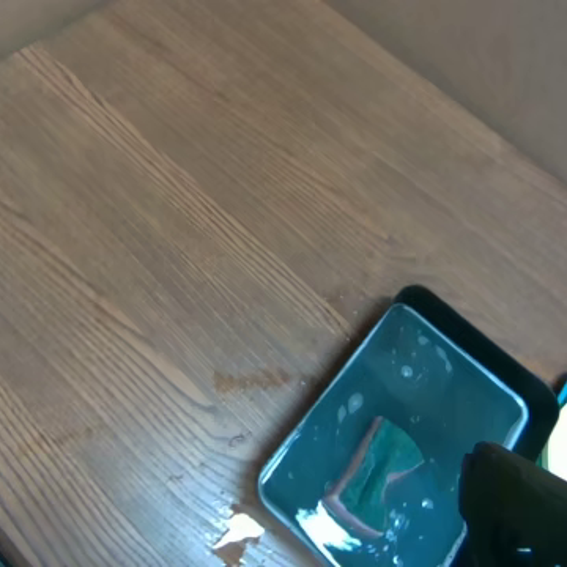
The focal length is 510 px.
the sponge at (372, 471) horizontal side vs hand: right
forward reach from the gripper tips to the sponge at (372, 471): 26.9 cm
